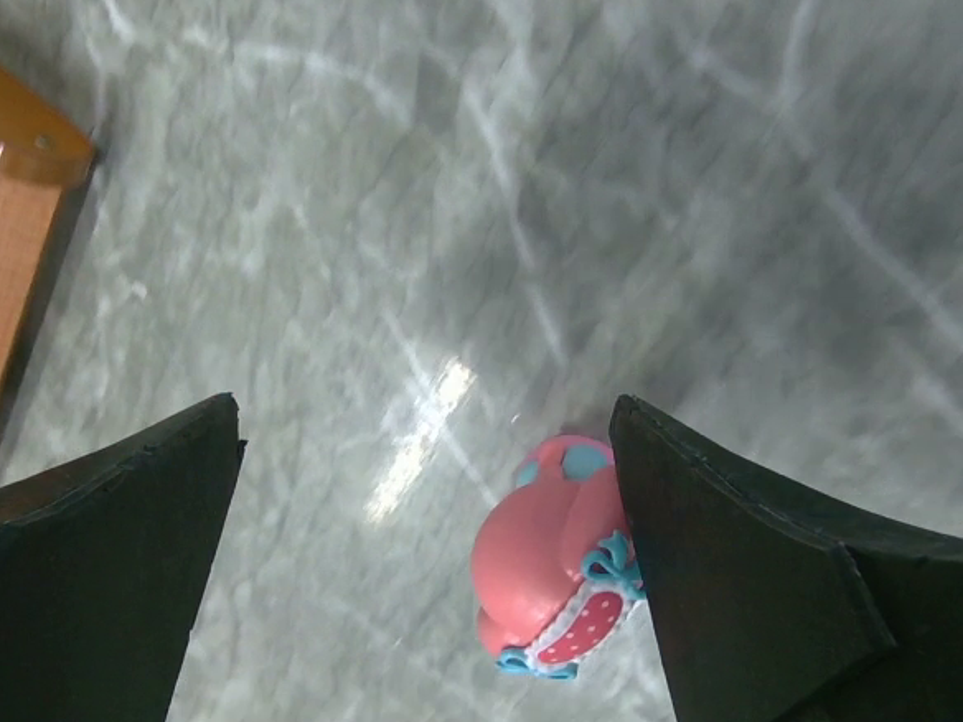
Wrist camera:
1. By how much, and which way, is the pink toy near column 558, row 582 off to the side of the gripper? Measure in cm. Count right as positive.
2.9
